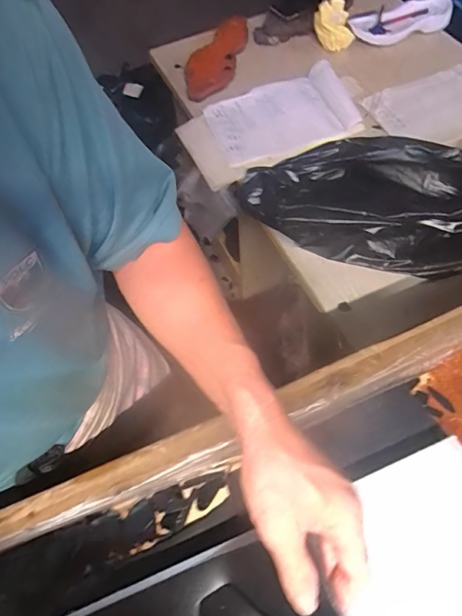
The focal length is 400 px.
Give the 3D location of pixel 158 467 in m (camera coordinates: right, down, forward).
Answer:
(-0.066, 0.145, 0.364)

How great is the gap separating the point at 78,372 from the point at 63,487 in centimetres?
10.7

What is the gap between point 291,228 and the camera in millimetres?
637

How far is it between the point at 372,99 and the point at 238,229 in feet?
1.61

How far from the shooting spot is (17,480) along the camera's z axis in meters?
0.41

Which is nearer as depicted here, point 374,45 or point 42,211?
point 42,211

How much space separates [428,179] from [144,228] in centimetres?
52.3

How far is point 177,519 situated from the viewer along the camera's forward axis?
14.28 inches

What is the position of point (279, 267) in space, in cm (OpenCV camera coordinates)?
(14.4, -12.0, 119.1)

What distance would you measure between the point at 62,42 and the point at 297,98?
78.4 cm

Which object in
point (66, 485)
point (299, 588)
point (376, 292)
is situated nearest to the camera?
point (299, 588)

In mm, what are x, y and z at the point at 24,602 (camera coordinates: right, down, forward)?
(-175, 249, 339)

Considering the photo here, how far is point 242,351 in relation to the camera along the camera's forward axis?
1.029ft

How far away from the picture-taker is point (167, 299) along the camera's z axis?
35.0 centimetres

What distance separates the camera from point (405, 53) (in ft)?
3.33

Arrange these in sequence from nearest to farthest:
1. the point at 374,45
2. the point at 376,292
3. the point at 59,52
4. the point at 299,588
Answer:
1. the point at 59,52
2. the point at 299,588
3. the point at 376,292
4. the point at 374,45

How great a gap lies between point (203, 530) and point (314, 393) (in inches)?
6.27

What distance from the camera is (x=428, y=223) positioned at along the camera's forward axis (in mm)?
556

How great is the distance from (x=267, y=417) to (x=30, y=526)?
0.793 feet

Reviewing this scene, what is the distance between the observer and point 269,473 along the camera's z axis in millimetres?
263

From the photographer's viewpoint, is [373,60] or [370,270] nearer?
[370,270]

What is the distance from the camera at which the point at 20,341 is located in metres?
0.27

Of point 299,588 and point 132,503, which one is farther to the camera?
point 132,503
